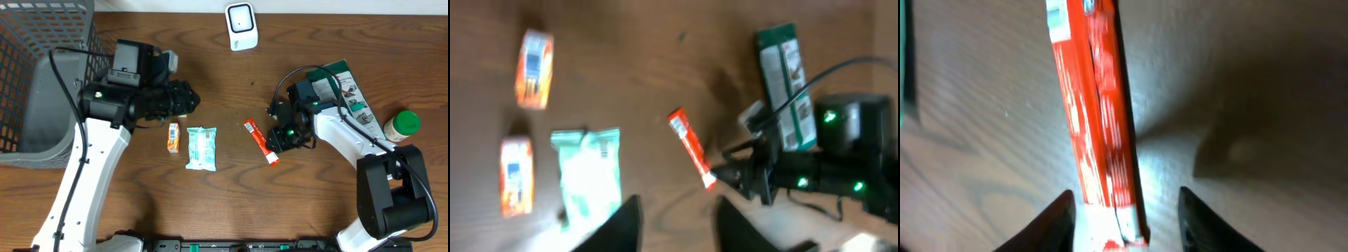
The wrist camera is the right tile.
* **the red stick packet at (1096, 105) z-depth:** 9.7 centimeters
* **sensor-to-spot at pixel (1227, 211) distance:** 10.5 centimeters
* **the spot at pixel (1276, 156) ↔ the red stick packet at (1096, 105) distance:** 7.6 centimeters
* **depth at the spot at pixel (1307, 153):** 8.6 centimeters
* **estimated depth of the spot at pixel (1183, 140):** 10.2 centimeters
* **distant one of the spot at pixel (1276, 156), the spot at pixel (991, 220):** The spot at pixel (991, 220)
